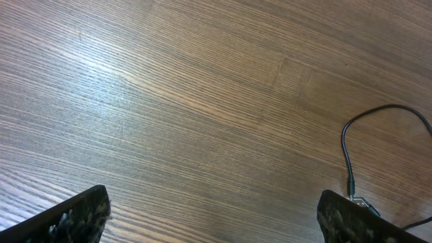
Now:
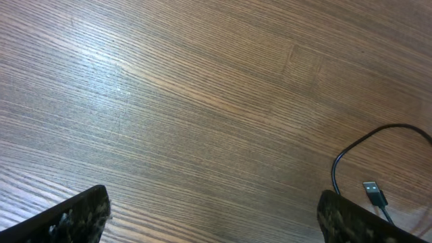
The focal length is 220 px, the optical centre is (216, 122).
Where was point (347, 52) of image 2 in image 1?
[332, 64]
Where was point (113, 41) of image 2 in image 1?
[117, 54]
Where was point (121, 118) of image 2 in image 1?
[123, 125]
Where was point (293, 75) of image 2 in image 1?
[283, 85]
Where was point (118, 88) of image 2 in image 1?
[121, 97]
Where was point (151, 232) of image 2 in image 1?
[151, 233]
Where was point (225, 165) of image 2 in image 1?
[221, 168]
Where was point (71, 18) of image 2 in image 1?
[80, 33]
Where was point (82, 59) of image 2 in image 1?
[89, 71]
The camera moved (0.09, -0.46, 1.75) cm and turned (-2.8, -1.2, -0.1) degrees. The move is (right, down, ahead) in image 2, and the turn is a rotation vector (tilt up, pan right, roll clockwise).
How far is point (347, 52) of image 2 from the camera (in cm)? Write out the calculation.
Same point in image 1: (332, 64)
Lens distortion: small
With the camera's turn undone = (332, 64) rotated by (2.8, 1.2, 0.1) degrees = (340, 52)
Parallax in x = 340 - 347 = -7 px, too small to triangulate
Depth ~ 24.8 cm
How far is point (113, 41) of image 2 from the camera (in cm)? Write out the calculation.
Same point in image 1: (117, 54)
Lens distortion: small
With the camera's turn undone = (117, 54) rotated by (2.8, 1.2, 0.1) degrees = (121, 43)
Parallax in x = 121 - 113 = 8 px, too small to triangulate
Depth ~ 21.8 cm
